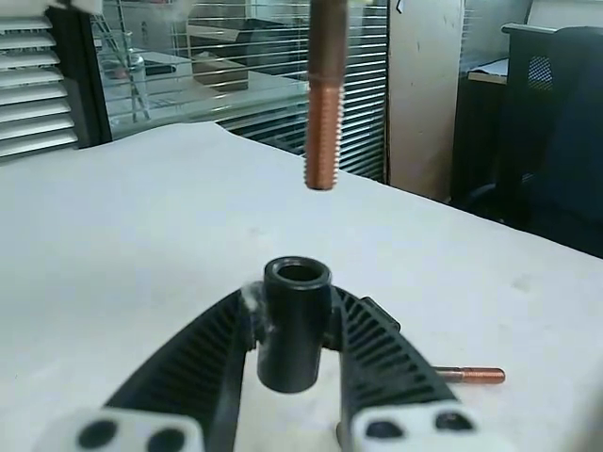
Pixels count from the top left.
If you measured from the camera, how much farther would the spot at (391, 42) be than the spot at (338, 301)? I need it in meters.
About 0.947 m.

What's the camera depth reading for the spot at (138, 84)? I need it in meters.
0.731 m, roughly.

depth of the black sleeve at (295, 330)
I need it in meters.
That's 0.115 m.

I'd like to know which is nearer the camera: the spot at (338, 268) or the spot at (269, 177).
The spot at (338, 268) is nearer.

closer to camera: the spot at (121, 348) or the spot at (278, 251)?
The spot at (121, 348) is closer.

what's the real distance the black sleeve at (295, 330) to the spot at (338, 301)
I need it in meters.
~0.015 m

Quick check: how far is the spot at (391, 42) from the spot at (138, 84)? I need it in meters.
That's roughly 0.637 m.

